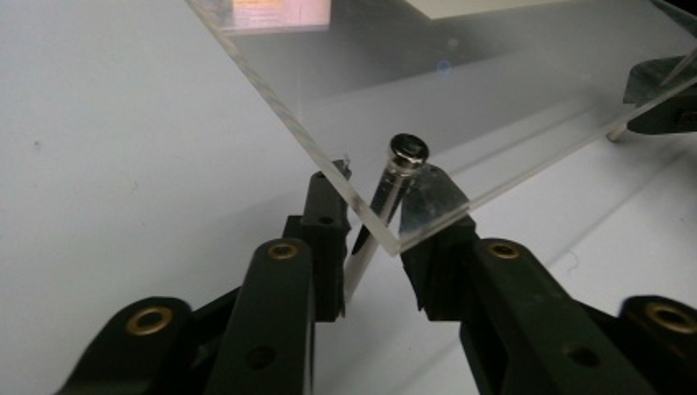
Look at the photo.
**What's the distance to pixel (416, 346) from the camera position? Reply in plain English.**
From where the picture was taken, pixel (416, 346) is about 12.1 centimeters away.

**What's the distance to pixel (446, 221) from the camera position? Reply in plain English.**
From where the picture was taken, pixel (446, 221) is about 7.9 centimeters away.

**What's the distance to pixel (290, 274) from the camera position? Reply in plain English.**
From where the picture was taken, pixel (290, 274) is about 6.4 centimeters away.

